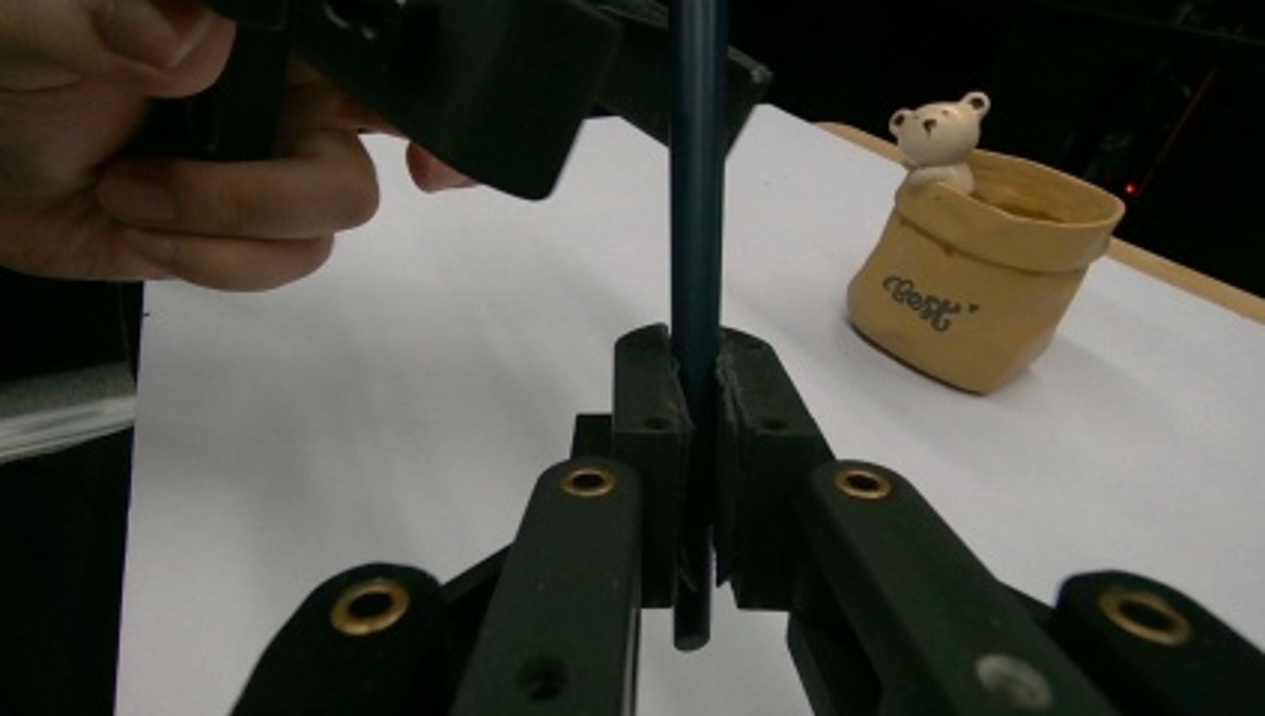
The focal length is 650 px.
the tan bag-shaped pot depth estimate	9.6 in
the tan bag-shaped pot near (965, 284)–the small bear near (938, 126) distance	2.3 in
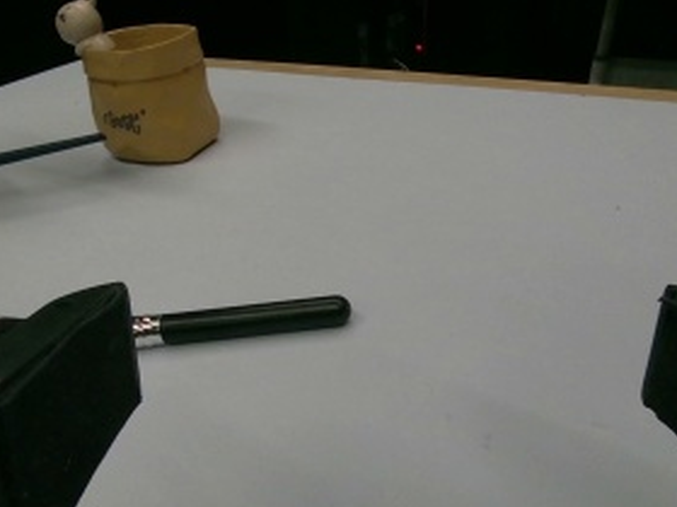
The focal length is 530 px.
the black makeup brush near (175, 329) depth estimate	8.0 in
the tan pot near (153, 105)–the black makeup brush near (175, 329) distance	7.7 in
